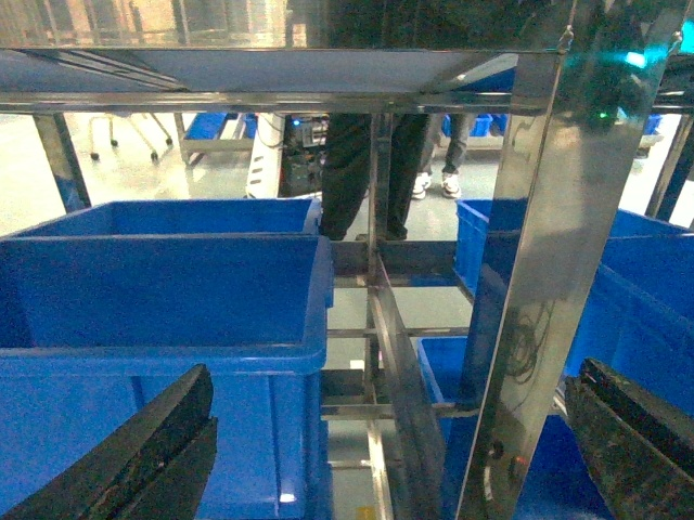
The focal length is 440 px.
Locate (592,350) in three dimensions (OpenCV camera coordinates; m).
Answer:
(0.274, 0.094, 0.511)

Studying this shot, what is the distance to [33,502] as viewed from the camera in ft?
0.212

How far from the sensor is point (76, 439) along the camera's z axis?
34.7 centimetres

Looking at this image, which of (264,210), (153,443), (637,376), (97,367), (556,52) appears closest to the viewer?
(153,443)

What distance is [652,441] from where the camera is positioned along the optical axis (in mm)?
79

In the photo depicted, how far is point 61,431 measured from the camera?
34.4 centimetres

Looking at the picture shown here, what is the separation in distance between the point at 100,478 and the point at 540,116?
0.544ft

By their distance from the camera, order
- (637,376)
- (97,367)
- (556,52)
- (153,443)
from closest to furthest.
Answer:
(153,443) → (556,52) → (97,367) → (637,376)

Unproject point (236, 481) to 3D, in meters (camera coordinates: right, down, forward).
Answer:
(-0.104, 0.182, 0.375)

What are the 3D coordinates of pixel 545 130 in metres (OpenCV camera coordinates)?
(0.068, -0.050, 0.157)

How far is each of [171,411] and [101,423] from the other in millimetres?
316

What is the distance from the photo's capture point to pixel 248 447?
14.17 inches

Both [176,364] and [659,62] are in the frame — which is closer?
[659,62]

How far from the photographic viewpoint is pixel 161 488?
76 mm

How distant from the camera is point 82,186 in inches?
37.37

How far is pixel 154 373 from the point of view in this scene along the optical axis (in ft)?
0.988

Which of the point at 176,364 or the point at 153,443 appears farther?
the point at 176,364

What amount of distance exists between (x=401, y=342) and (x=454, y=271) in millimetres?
425

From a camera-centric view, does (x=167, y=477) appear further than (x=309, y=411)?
No

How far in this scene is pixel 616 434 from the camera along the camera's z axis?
8.7cm

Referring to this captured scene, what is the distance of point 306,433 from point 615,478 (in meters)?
0.305

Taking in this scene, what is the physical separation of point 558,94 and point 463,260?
83.7 cm

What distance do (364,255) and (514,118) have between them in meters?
0.853
